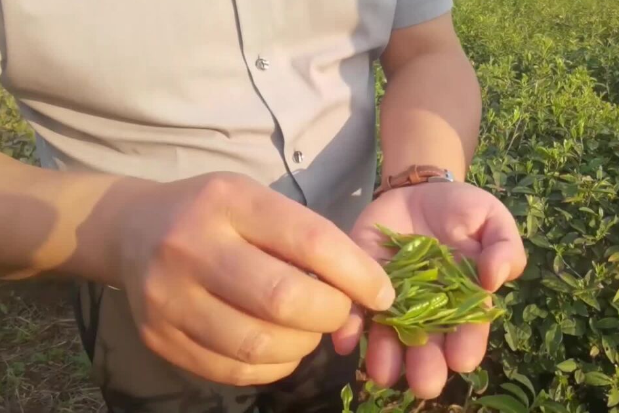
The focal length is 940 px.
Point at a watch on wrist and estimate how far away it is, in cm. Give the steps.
Pixel: (413, 177)
Opposite edges: (374, 190), (450, 171)
Apparent size = sqrt((450 - 374)^2 + (190 - 171)^2) = 78 px
True size: about 6.0 cm
Depth = focal length * true size / apparent size = 940 * 6.0 / 78 = 72.3 cm
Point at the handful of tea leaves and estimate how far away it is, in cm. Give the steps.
Pixel: (431, 289)
Opposite edges: (377, 228), (482, 322)
Apparent size = sqrt((482 - 377)^2 + (322 - 228)^2) = 141 px
True size: about 10.1 cm
Depth = focal length * true size / apparent size = 940 * 10.1 / 141 = 67.3 cm
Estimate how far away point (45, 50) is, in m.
0.613
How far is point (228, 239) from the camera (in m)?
0.518
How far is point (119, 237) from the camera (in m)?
0.544
